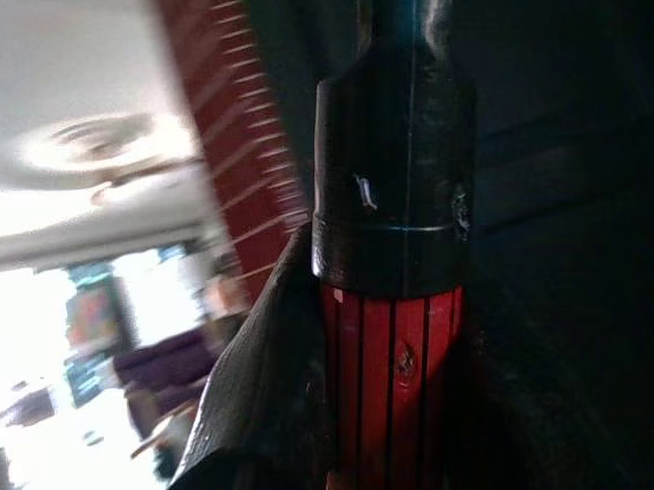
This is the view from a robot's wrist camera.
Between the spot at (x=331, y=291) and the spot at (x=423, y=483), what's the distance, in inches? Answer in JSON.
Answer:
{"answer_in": 1.2}
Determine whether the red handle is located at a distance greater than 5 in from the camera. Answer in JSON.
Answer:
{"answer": false}
